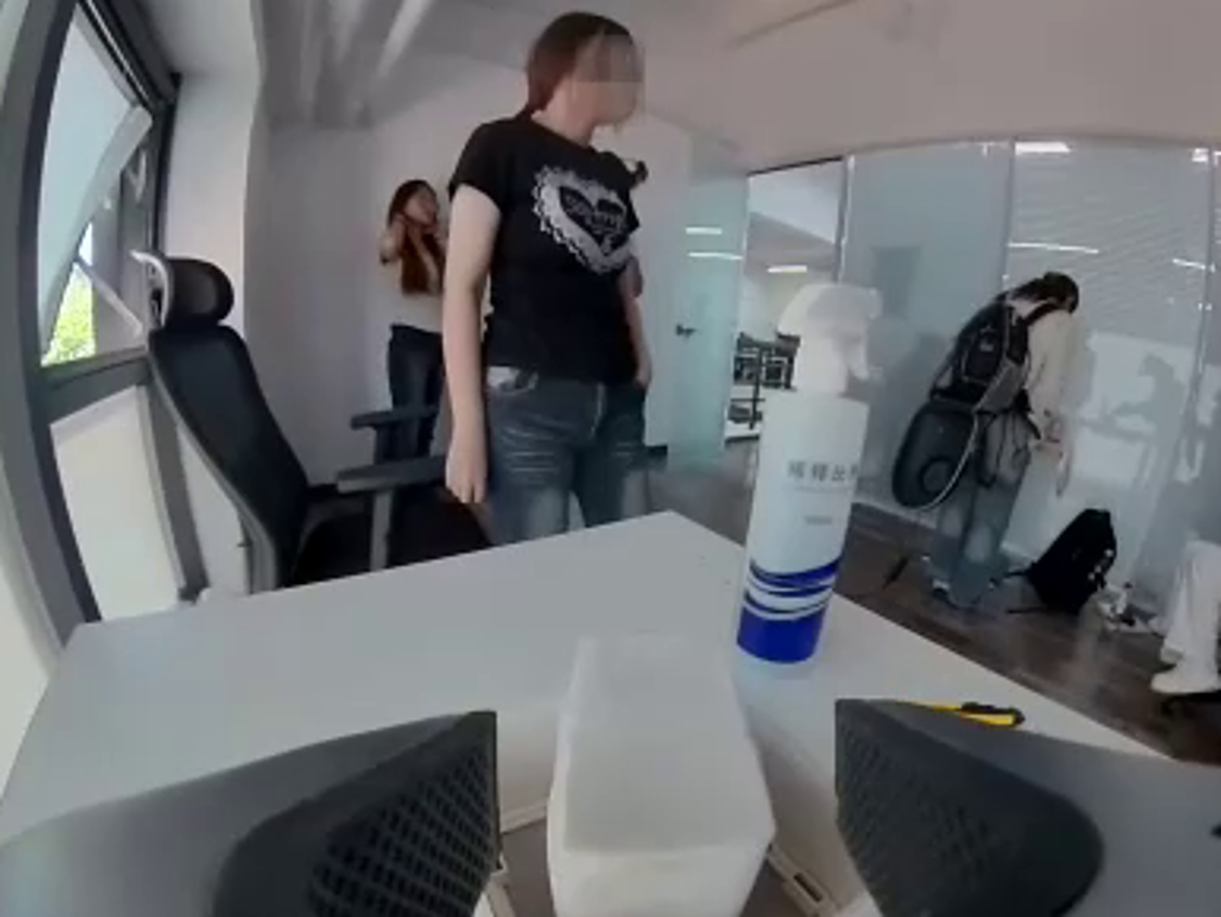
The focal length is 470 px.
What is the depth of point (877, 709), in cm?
7.8
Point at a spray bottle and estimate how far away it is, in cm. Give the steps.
Position in the image: (811, 463)
Edge pixels: (761, 466), (854, 480)
Size in pixels = sqrt((854 - 761)^2 + (480 - 466)^2) = 94 px
Physical size ≈ 5.5 cm
Distance from the camera = focal length * physical size / size in pixels = 470 * 5.5 / 94 = 27.5 cm
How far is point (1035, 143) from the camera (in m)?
1.899
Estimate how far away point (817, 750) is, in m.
0.240
